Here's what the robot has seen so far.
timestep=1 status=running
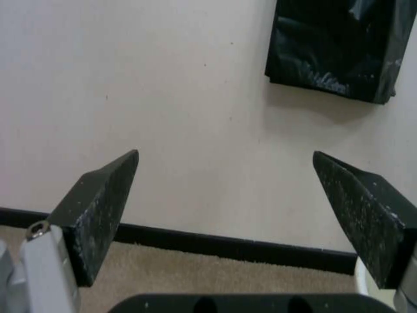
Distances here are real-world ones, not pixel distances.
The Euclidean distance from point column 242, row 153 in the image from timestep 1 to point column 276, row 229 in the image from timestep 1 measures 20.6 centimeters.
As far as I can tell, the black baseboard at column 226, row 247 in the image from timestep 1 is 64.9 centimeters from the camera.
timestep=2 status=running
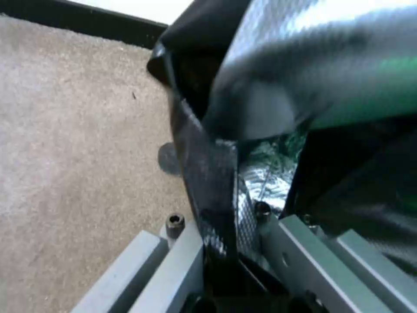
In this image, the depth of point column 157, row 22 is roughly 50.4 centimeters.
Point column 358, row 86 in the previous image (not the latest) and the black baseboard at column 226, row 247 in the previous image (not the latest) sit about 46.0 centimeters from each other.
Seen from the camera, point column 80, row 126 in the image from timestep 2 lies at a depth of 37.6 centimeters.
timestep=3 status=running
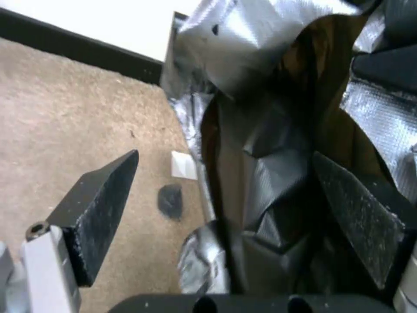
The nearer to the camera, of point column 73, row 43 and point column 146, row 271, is point column 146, row 271.
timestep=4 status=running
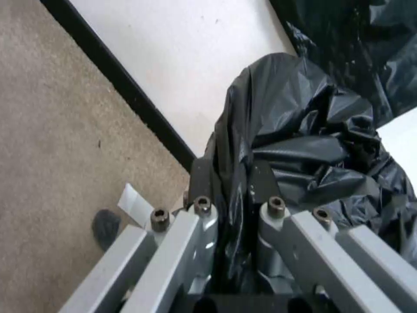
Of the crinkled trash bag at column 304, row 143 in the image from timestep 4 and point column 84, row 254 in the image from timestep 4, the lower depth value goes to the crinkled trash bag at column 304, row 143 in the image from timestep 4.
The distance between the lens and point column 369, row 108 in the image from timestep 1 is 49.5 centimeters.
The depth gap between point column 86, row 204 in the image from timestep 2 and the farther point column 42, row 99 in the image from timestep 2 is 7.4 centimeters.
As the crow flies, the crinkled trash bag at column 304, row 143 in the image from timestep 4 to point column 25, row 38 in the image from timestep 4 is 55.2 centimeters.
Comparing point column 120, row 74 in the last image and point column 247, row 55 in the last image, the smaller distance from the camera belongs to point column 247, row 55 in the last image.
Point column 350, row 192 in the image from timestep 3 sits 9.3 centimeters from the camera.
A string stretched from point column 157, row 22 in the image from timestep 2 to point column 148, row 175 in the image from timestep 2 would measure 30.2 centimeters.
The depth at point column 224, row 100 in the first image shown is 52.9 centimeters.
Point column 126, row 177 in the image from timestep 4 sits 49.5 centimeters from the camera.
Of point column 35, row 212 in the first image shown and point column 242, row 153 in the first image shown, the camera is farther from point column 35, row 212 in the first image shown.
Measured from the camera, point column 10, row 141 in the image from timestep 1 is 63.2 centimeters away.
